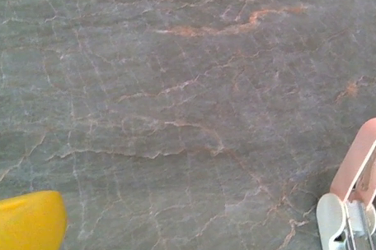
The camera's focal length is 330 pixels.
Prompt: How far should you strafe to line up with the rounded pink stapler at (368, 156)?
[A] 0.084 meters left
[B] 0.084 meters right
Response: B

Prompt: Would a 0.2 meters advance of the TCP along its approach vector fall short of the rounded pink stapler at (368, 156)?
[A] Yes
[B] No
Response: B

